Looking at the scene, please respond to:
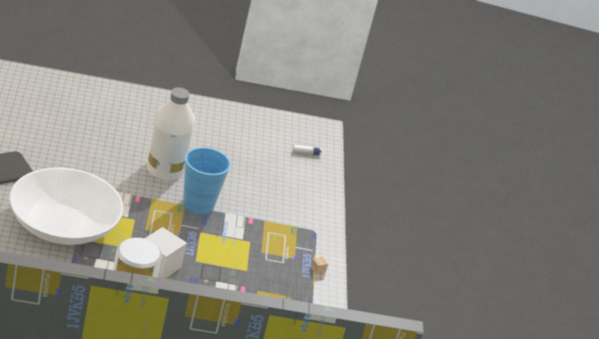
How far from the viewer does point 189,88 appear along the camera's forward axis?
435.7 cm

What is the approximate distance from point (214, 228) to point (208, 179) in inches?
3.41

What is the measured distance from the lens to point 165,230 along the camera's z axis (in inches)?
94.60

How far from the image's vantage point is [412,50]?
4793 mm

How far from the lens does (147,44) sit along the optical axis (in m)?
4.50

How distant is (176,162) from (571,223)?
6.216 ft

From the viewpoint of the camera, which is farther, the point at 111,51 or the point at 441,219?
the point at 111,51

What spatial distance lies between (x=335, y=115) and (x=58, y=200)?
1996 mm

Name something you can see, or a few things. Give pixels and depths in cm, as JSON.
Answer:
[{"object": "cube", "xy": [319, 265], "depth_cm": 246.3}, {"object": "battery", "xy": [306, 150], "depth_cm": 273.1}]

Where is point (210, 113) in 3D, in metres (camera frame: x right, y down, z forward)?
(-0.160, -0.101, 2.782)

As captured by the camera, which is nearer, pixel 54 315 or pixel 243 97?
pixel 54 315

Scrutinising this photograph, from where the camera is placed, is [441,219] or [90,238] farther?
[441,219]

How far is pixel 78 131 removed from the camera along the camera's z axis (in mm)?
2653

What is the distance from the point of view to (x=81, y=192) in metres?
2.49

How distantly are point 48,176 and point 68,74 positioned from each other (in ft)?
1.18

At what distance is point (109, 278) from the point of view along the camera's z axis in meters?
1.84

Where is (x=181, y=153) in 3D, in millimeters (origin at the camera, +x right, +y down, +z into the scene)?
(-196, -26, 2570)

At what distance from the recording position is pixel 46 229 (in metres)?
2.42
